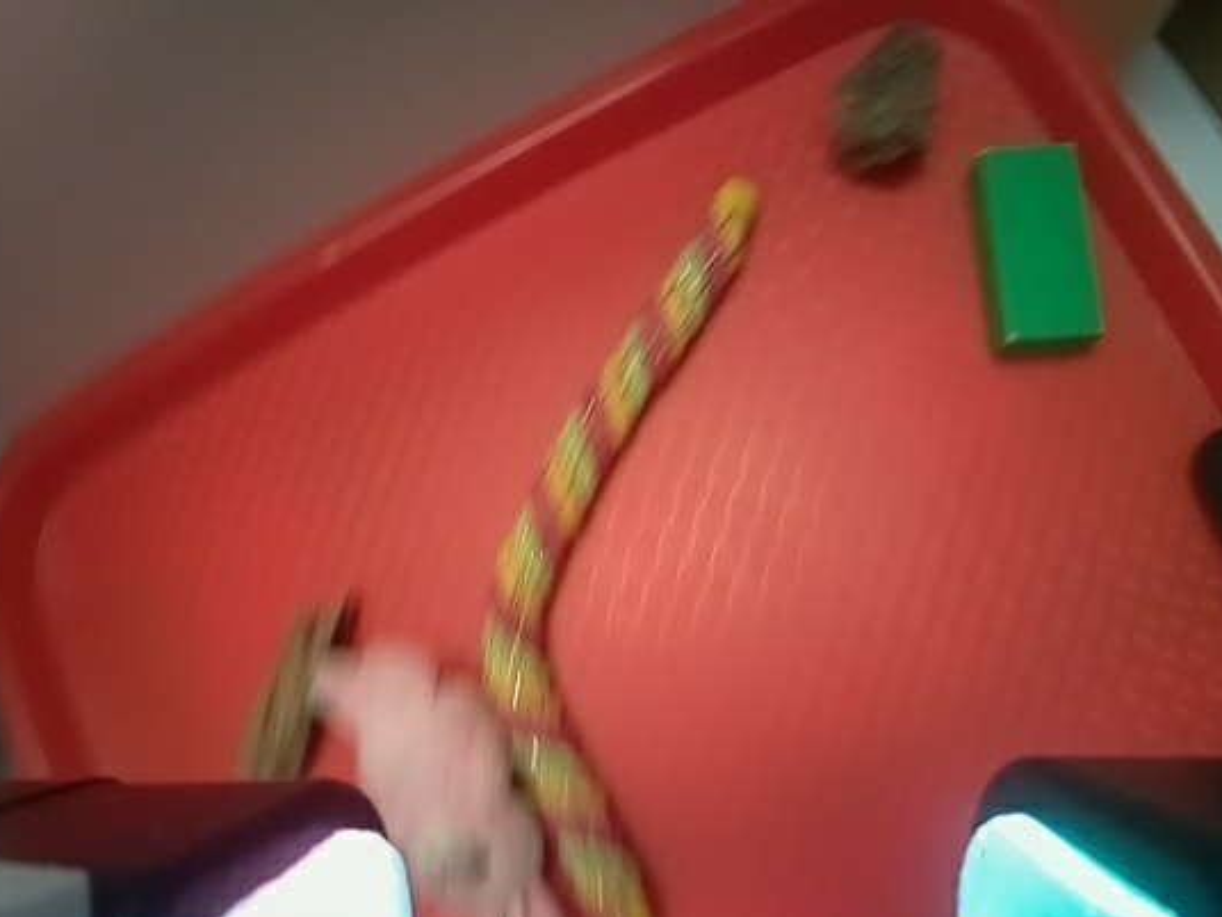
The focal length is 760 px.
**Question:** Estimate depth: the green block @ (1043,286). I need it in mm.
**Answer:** 216 mm from the camera.

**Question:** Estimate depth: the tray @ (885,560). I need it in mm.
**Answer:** 224 mm from the camera.

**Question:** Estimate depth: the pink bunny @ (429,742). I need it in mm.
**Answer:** 202 mm from the camera.

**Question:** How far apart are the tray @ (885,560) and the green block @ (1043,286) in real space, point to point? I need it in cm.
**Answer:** Roughly 9.3 cm.

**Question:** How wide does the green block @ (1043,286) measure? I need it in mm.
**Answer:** Around 32 mm across.

